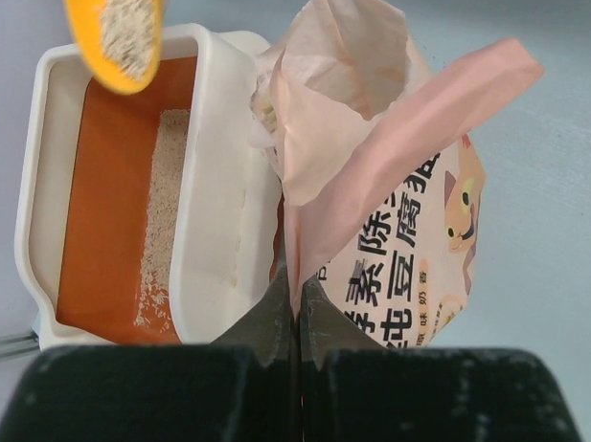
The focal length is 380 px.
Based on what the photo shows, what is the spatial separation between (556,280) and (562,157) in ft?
0.35

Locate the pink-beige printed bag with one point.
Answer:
(403,209)

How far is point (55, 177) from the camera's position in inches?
16.52

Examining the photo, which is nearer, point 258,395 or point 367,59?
point 258,395

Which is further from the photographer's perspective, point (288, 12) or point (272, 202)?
point (288, 12)

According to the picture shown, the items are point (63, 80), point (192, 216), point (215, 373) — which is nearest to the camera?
point (215, 373)

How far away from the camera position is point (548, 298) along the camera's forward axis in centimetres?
31.6

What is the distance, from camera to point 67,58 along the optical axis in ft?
1.26

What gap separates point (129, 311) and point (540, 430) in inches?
21.98

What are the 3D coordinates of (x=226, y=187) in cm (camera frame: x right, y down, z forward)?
(-5.8, -2.8, 31.4)

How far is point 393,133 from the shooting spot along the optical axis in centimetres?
9.7

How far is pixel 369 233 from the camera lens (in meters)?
0.19

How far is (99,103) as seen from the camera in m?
0.46

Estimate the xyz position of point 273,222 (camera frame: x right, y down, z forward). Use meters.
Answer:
(-0.020, 0.001, 0.335)

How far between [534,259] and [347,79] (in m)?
0.25

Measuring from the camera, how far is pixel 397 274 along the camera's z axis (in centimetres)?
20.8

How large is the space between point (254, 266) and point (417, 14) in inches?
12.02

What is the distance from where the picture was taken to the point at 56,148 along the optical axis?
0.42 meters
